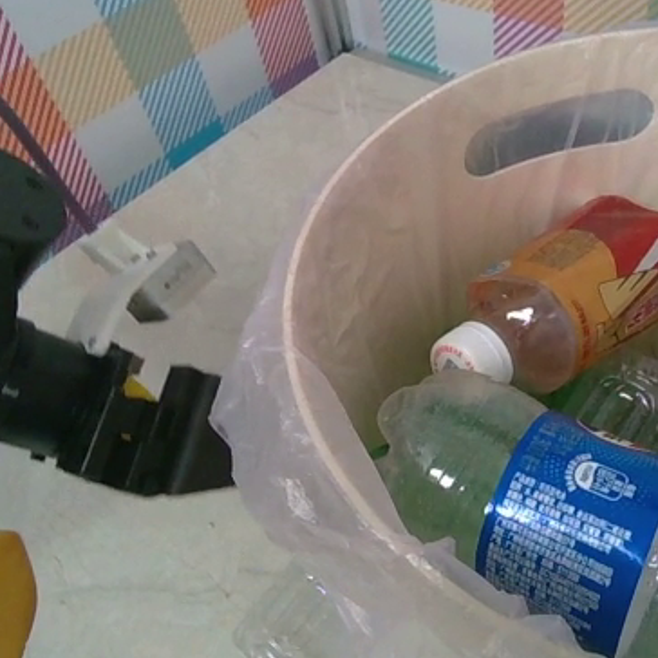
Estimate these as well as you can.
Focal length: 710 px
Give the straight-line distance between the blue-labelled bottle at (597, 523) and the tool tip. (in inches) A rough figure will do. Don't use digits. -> Four inches.
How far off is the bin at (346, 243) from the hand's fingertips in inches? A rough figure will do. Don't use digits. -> Eight inches.
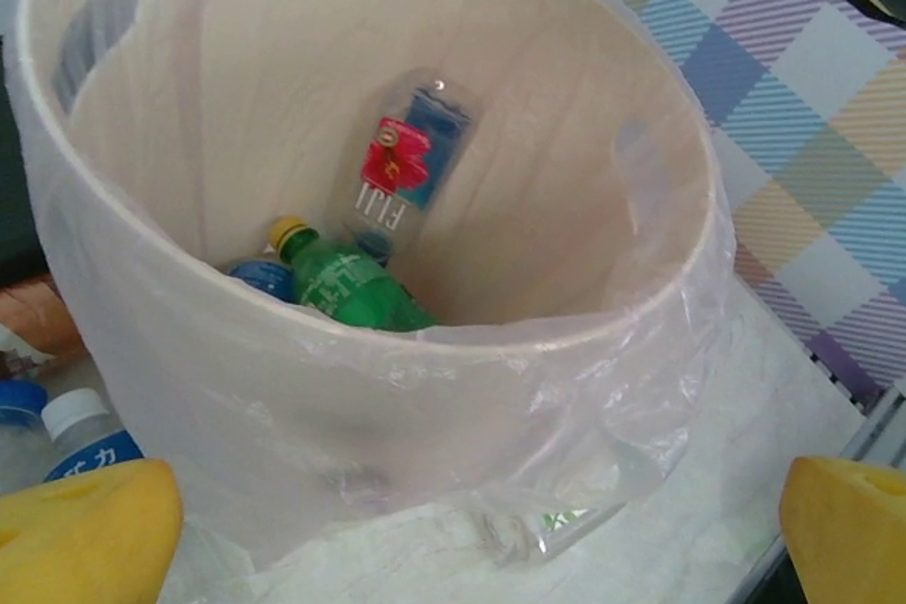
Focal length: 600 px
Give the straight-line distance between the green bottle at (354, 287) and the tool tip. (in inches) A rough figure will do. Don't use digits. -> Twelve inches.
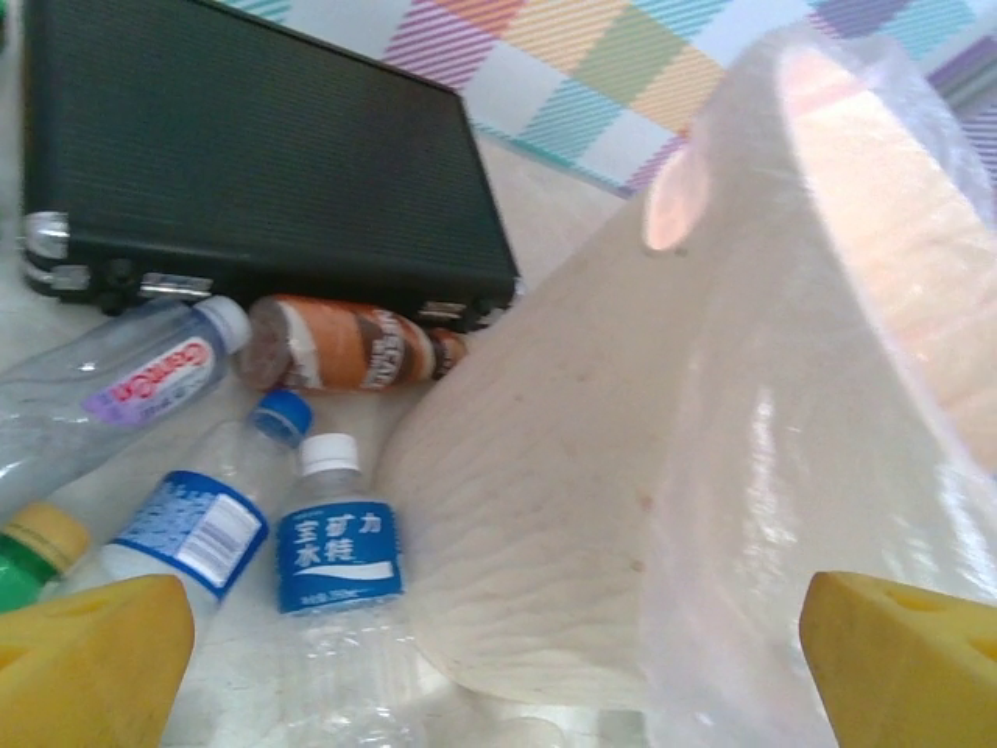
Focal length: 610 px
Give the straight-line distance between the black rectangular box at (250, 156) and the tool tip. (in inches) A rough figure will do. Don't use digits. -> Thirteen inches.
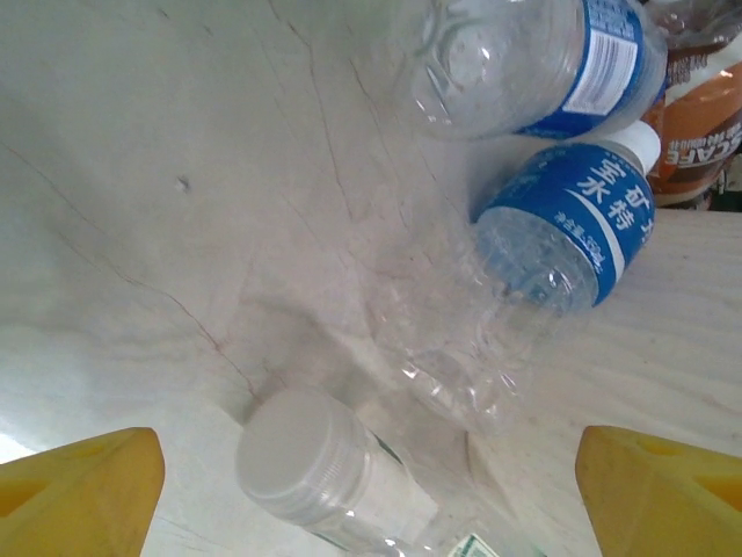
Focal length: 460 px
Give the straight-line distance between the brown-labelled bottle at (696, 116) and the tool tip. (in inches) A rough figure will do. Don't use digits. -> Ten inches.
